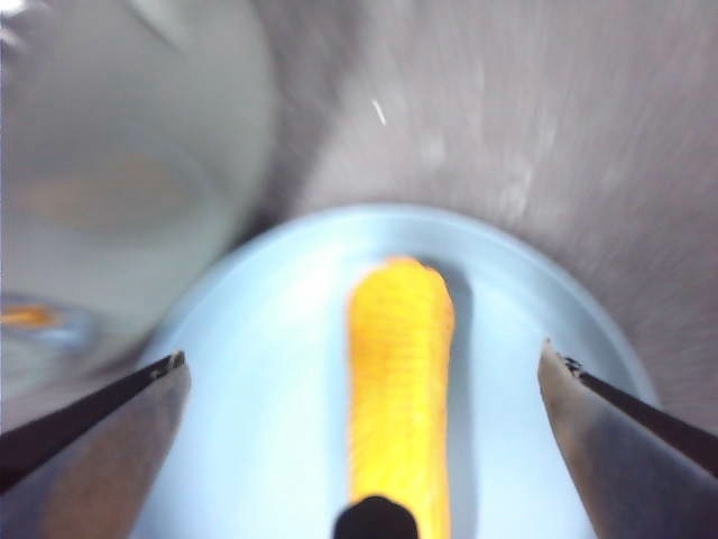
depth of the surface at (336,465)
20.6 centimetres.
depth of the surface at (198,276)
21.3 centimetres.
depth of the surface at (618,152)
22.1 centimetres.
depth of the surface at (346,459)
20.6 centimetres.
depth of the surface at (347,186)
24.7 centimetres.
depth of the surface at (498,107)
24.1 centimetres.
